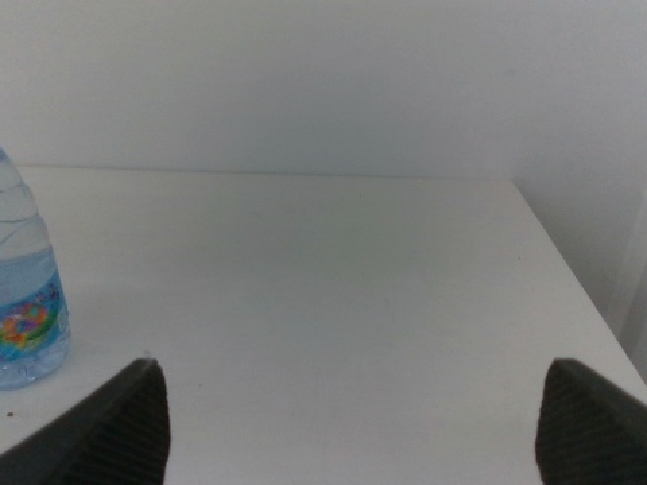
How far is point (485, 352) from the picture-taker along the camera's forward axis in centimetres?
40.0

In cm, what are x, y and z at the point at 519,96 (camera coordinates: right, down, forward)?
(19.6, -14.6, 61.4)

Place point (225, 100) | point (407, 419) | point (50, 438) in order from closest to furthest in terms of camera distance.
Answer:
point (50, 438), point (407, 419), point (225, 100)

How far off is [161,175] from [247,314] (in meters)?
0.272

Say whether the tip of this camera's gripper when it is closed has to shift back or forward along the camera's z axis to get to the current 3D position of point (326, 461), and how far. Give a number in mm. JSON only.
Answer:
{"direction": "forward", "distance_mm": 195}

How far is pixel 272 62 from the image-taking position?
58.8cm

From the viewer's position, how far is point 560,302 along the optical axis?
0.455 metres

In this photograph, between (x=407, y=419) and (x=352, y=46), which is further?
(x=352, y=46)

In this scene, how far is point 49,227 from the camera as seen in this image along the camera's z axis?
1.729ft

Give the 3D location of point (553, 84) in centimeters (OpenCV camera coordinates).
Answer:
(22.7, -15.6, 60.9)

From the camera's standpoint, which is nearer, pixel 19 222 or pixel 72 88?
pixel 19 222

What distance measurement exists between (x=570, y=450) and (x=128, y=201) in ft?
1.749

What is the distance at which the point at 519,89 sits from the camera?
2.002ft

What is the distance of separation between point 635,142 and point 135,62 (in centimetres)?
51.2

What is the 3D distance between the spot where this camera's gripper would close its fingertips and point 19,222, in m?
0.260

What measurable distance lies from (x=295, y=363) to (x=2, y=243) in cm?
18.0

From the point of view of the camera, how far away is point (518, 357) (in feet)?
1.297

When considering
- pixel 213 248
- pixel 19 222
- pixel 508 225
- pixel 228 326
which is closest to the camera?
pixel 19 222

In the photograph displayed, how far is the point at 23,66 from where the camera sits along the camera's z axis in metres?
0.583

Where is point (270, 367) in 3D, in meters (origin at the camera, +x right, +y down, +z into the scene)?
(-0.033, 0.077, 0.377)

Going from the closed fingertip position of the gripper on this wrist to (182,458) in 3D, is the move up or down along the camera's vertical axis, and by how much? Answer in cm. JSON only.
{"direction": "down", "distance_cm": 7.8}

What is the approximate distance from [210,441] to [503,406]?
167mm

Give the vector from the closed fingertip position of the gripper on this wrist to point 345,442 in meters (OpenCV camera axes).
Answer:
(0.006, 0.074, 0.206)

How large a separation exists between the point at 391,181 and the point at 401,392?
329mm

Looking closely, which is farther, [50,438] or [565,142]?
[565,142]

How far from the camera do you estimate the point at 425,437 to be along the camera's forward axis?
332 millimetres

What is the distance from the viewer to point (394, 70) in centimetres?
59.6
